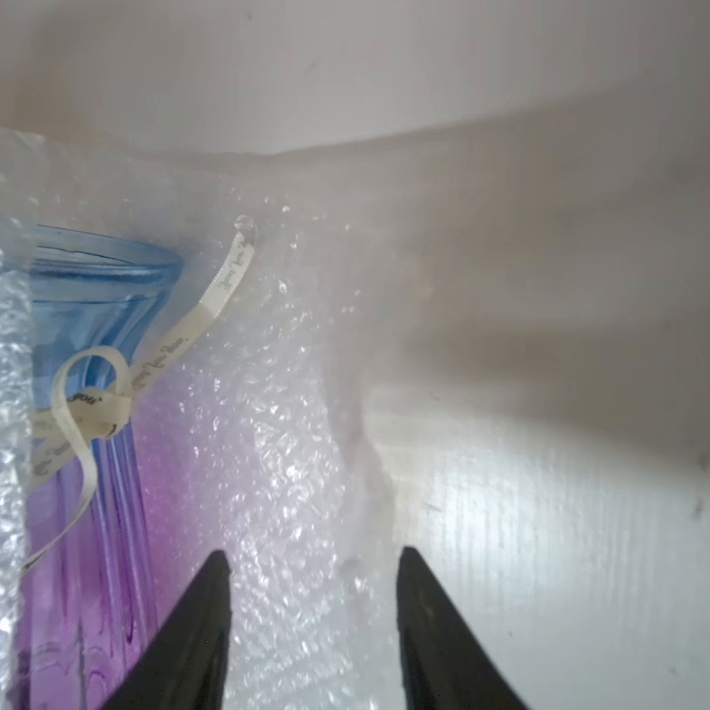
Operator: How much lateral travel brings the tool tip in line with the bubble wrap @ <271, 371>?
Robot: Maybe 0.5 inches to the left.
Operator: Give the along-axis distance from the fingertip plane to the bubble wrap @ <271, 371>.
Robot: Something like 2.7 inches.
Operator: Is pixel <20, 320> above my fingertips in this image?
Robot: Yes.
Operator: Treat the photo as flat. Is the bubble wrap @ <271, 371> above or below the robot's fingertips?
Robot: The bubble wrap @ <271, 371> appears above the robot's fingertips in the photo.
